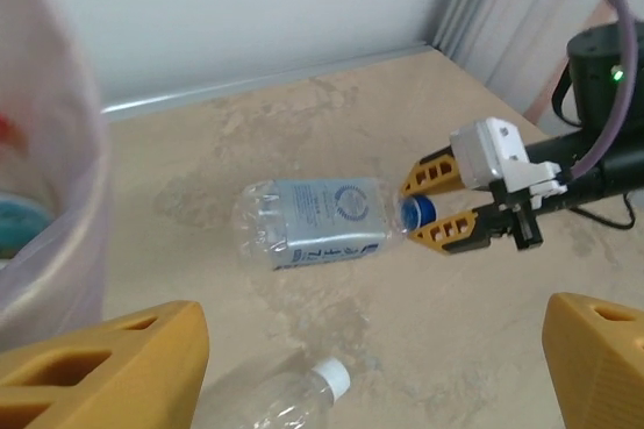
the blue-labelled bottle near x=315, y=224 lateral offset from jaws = 1.5 in to the left.
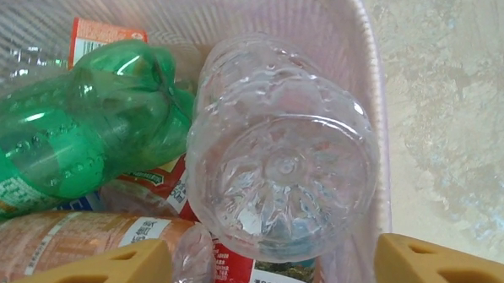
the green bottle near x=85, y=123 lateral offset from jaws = 3.2 in to the left.
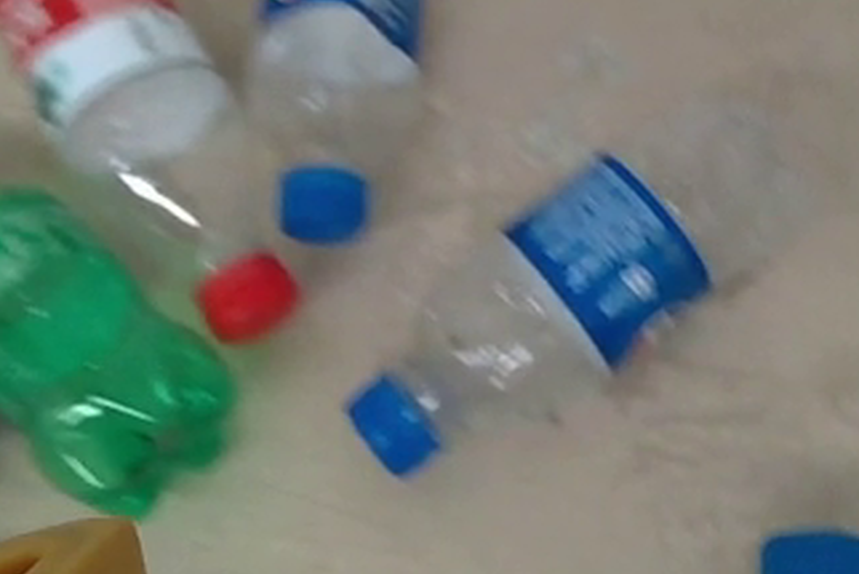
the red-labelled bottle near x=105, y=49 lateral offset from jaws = 5.3 in to the left.
